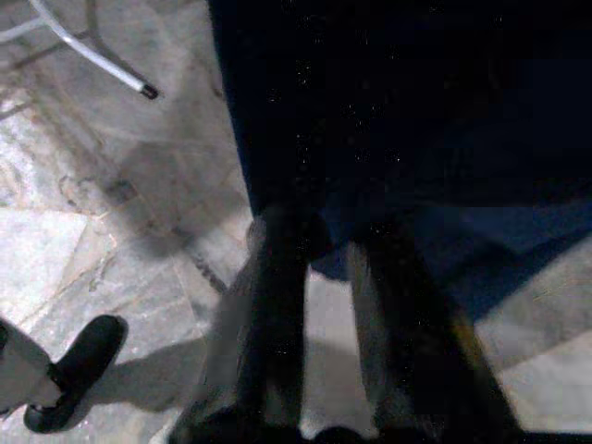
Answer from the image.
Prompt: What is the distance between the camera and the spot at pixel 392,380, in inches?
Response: 2.4 in

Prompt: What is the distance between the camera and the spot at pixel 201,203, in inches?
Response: 30.8 in

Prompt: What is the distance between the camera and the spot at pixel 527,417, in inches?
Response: 26.0 in

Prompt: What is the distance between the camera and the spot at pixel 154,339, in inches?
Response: 26.2 in

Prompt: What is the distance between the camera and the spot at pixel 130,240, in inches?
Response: 29.1 in

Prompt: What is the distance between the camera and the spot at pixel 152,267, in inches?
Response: 28.3 in

